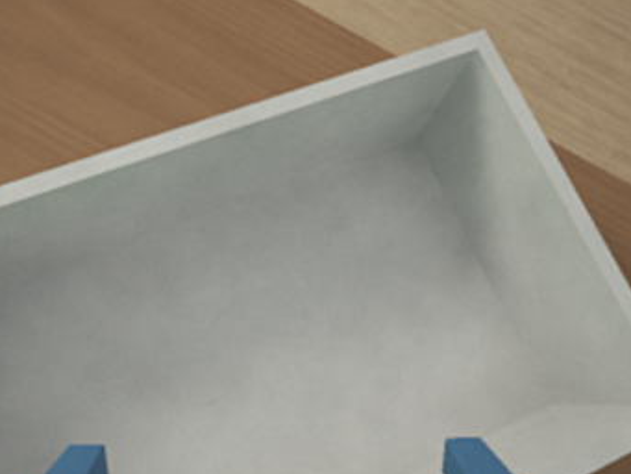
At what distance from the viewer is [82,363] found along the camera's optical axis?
0.813ft

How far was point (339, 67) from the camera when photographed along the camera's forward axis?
33.6 centimetres

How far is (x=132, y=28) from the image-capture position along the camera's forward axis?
1.052ft

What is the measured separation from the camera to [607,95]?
1255 mm

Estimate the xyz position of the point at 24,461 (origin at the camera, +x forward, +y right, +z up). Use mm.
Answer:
(228, -145, -111)

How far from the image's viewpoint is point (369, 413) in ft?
0.868

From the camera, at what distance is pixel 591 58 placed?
1.282m

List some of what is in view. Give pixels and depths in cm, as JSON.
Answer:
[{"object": "bin", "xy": [243, 345], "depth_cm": 26.5}]

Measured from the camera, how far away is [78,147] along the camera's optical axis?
0.290m

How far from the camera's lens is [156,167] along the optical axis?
8.47 inches

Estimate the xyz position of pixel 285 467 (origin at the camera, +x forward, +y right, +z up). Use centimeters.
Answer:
(24.8, -1.6, -12.0)
